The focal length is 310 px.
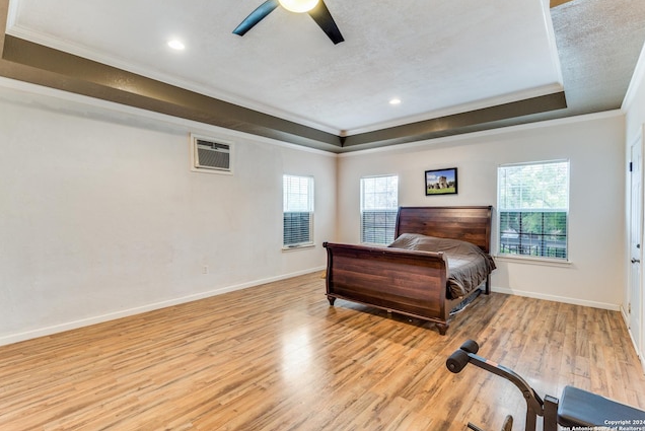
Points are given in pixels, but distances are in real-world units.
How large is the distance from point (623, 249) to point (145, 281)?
6108 millimetres

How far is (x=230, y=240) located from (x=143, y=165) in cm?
166

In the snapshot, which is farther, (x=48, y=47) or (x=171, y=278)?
(x=171, y=278)

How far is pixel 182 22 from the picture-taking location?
253 centimetres

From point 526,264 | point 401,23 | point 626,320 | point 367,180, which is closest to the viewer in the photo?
point 401,23

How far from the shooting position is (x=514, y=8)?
7.73 ft

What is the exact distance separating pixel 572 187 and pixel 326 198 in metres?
4.15

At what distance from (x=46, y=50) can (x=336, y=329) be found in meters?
3.90

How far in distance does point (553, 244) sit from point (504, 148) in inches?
62.1

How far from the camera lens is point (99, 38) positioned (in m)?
2.76

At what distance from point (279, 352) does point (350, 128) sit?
171 inches

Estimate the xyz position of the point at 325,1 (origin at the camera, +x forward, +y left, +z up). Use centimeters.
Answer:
(228, -2, 159)

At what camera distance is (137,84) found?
3.40m

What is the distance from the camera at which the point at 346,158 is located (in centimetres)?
680

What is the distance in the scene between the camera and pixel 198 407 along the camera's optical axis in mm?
2056

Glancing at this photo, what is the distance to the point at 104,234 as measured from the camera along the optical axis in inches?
143

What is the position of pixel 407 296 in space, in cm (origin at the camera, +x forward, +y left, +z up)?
(348, -96, -92)

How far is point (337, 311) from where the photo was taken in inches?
155

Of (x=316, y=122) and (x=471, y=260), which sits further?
(x=316, y=122)

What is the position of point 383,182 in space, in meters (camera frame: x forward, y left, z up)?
(6.23, -1.25, 0.68)

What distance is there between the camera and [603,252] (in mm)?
4006

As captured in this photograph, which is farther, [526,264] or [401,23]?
[526,264]

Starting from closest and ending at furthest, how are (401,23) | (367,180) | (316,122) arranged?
1. (401,23)
2. (316,122)
3. (367,180)
